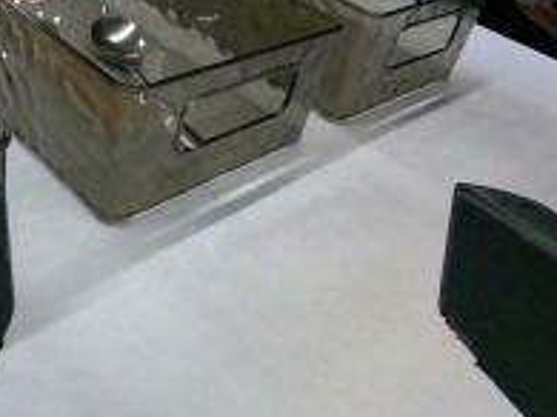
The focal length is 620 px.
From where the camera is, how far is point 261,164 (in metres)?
0.356

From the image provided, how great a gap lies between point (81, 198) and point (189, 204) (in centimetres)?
5.5

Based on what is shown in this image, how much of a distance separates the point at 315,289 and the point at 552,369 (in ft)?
0.694

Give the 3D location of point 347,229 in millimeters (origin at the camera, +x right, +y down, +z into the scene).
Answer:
(34, 11, 333)

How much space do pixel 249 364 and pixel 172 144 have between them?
104 mm

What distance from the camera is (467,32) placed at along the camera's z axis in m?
0.477

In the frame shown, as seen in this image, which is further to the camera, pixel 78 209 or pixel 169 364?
pixel 78 209

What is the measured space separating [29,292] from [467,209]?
20.1 centimetres

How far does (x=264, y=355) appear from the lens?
0.256 m

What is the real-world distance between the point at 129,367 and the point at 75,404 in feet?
0.084

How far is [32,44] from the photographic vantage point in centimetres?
26.9

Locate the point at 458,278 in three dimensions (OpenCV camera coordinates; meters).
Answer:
(0.026, 0.010, 0.098)

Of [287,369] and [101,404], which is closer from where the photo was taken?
[101,404]

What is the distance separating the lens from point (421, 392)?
265mm

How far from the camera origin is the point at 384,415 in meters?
0.251

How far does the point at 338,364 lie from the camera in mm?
264

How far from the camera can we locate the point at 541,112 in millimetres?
501

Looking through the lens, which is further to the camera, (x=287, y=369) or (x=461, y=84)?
(x=461, y=84)

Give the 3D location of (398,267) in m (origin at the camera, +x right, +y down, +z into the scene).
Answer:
(0.058, 0.028, 0.321)

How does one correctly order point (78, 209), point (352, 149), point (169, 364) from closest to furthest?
point (169, 364) → point (78, 209) → point (352, 149)

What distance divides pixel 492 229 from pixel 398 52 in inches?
13.81

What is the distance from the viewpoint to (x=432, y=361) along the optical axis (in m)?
0.279

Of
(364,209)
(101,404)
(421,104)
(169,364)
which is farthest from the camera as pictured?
(421,104)
